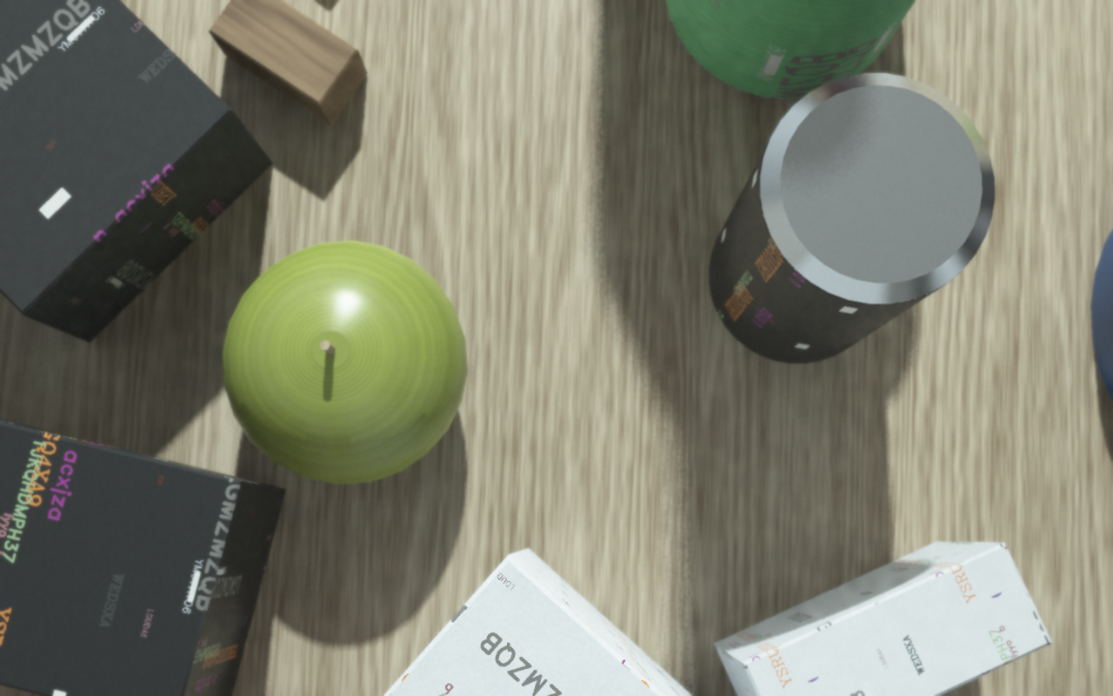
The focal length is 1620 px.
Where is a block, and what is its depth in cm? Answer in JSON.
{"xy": [290, 54], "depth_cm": 47.7}
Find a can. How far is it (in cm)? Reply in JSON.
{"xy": [850, 217], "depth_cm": 36.1}
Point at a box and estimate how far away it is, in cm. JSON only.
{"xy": [895, 629], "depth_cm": 40.8}
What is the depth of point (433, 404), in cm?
44.1
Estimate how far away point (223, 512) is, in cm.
41.6
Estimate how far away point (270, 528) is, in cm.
47.7
